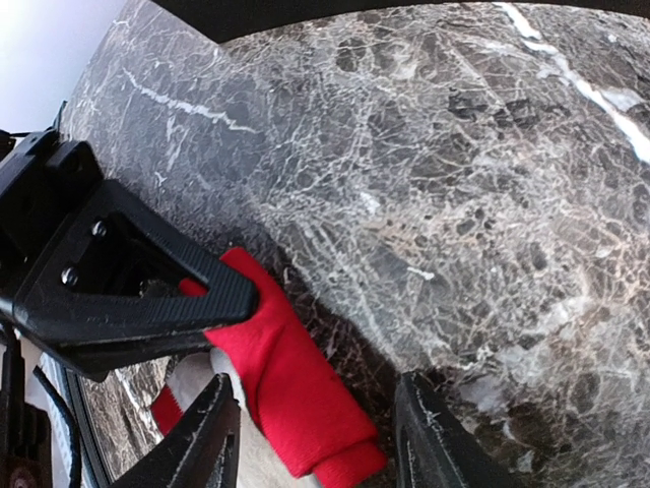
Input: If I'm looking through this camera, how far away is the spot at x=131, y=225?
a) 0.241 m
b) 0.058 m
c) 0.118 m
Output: c
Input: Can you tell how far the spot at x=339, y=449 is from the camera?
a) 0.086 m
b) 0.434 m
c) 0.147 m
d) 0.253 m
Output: a
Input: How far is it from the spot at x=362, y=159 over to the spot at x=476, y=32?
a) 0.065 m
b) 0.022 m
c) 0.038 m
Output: a
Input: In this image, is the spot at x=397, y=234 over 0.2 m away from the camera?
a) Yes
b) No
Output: b
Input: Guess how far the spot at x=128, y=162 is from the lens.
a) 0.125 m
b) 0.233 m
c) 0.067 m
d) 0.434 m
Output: b
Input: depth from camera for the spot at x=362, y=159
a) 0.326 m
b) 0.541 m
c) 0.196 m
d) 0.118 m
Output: d
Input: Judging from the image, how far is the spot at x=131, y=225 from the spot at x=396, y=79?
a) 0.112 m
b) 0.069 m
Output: a
